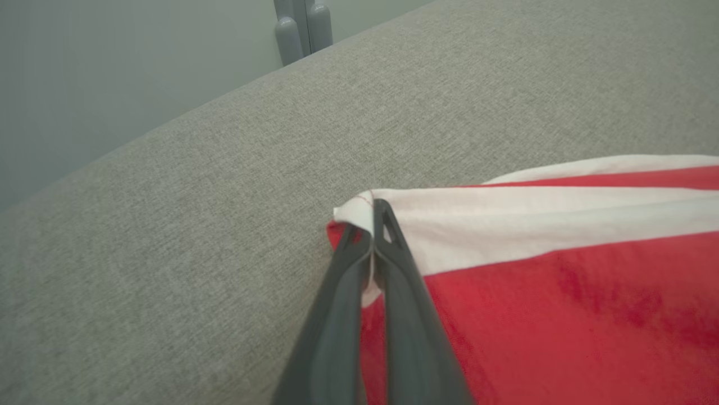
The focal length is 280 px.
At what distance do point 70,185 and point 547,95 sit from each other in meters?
0.301

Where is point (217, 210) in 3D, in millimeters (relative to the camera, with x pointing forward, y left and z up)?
(136, 70, -9)

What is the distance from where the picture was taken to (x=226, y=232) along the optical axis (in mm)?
129

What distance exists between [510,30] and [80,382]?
0.349 meters

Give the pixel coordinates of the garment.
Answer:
(561, 292)

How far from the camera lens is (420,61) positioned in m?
0.206

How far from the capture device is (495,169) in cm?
14.9

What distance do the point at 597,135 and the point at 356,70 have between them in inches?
6.40

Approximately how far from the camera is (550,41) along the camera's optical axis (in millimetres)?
224

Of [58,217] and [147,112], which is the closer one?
[58,217]

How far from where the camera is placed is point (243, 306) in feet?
0.367

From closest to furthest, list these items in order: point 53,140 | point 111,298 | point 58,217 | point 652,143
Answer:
point 111,298
point 58,217
point 652,143
point 53,140

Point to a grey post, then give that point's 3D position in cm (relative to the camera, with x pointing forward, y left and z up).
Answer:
(303, 28), at (44.7, 9.0, 27.1)

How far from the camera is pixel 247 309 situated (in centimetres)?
11.1

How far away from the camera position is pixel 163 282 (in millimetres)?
117

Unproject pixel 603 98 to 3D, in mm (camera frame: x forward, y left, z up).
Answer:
(183, -169, 65)

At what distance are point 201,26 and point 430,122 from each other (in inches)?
14.08

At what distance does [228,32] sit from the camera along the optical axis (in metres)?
0.381

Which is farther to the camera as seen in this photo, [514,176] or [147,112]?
[147,112]
